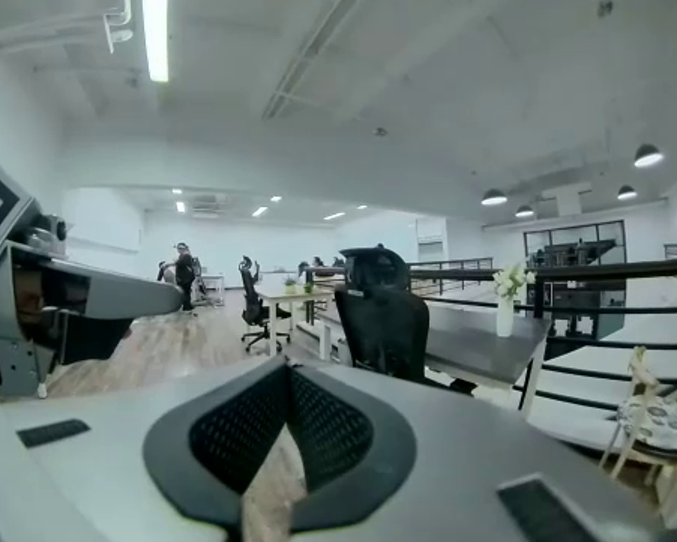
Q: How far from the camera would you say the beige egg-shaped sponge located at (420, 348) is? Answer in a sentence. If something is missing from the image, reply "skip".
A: skip
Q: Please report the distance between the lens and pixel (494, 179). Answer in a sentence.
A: Pixel (494, 179) is at a depth of 453 centimeters.
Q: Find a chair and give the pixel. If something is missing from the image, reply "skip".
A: (388, 319)
